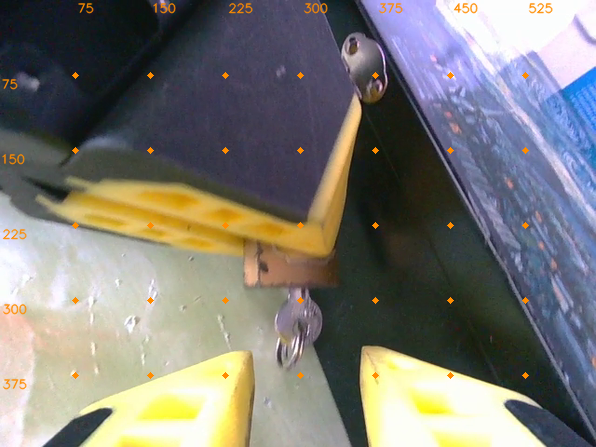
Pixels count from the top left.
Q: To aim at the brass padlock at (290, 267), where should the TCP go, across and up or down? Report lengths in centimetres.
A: left: 0.5 cm; up: 2.2 cm
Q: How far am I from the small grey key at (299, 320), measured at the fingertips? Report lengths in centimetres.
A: 5.2 cm
